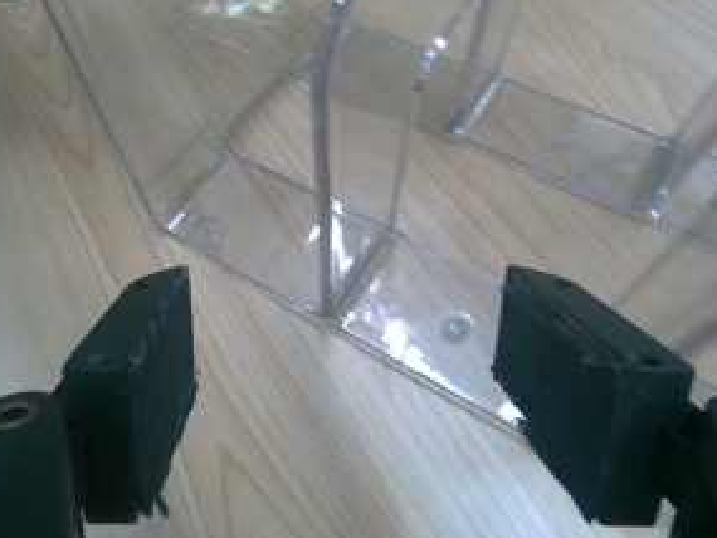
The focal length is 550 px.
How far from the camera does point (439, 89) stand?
25.1 cm

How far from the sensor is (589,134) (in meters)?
0.240

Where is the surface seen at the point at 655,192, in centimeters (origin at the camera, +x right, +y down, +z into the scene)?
(11.5, -3.0, 22.7)

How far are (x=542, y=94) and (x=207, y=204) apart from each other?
0.154 meters

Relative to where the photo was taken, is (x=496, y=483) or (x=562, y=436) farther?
(x=496, y=483)

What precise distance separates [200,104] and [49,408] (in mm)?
206

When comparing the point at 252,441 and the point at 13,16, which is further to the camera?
the point at 13,16

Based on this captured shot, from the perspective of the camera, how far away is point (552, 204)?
0.222 metres

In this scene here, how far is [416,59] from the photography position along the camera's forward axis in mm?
261

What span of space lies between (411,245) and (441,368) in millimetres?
49

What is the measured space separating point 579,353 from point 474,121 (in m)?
0.179

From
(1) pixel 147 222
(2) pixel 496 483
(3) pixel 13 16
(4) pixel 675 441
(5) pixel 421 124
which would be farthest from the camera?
(3) pixel 13 16

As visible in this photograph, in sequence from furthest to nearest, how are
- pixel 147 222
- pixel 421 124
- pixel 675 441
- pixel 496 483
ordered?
1. pixel 421 124
2. pixel 147 222
3. pixel 496 483
4. pixel 675 441

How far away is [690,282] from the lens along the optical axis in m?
0.207

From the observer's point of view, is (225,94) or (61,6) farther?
(61,6)

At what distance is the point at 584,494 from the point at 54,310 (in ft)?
0.604

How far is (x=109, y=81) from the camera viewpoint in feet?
0.821

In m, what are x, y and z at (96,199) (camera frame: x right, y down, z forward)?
(-0.109, -0.029, 0.217)

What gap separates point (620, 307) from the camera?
201 mm

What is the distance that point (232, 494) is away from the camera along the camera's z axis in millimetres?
165

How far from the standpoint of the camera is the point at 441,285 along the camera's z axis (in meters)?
0.203

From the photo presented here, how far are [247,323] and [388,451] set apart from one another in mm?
65

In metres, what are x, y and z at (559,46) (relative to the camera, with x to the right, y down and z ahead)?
(0.093, -0.104, 0.267)
